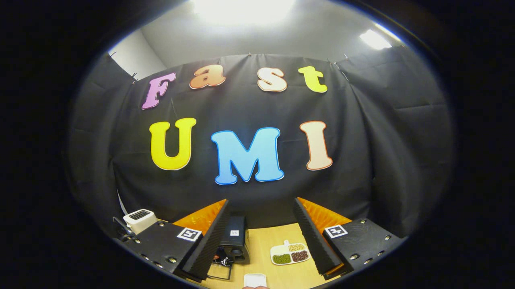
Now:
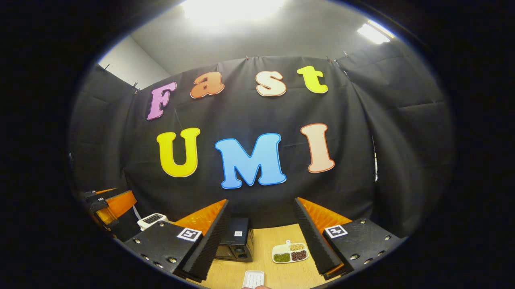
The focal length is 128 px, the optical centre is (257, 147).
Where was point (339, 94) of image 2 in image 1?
[338, 94]
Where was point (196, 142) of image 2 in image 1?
[191, 133]
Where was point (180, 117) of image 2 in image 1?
[176, 106]
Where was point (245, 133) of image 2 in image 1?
[243, 126]
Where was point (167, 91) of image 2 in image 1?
[166, 81]
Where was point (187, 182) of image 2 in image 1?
[179, 176]
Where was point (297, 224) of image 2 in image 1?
[296, 224]
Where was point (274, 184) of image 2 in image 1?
[271, 181]
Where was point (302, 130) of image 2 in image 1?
[301, 126]
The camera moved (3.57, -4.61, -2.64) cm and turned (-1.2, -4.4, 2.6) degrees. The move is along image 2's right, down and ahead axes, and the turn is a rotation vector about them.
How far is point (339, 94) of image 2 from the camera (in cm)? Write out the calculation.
In image 1: (338, 94)
Lens distortion: too large to triangulate
Estimated depth ≈ 63.3 cm
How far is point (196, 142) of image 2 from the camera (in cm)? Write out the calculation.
In image 1: (191, 133)
Lens distortion: too large to triangulate
Estimated depth ≈ 62.0 cm
